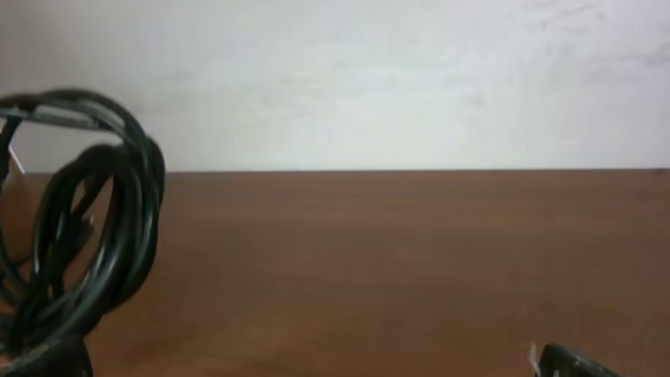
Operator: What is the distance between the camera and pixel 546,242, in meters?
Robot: About 0.478 m.
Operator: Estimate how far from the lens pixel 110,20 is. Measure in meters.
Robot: About 0.730 m.
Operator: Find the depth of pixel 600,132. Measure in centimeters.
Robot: About 57.3 cm.
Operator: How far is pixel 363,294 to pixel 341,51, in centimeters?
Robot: About 34.5 cm.
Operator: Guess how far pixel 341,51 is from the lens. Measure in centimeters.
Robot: About 63.2 cm.
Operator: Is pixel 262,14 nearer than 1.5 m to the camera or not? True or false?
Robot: True.
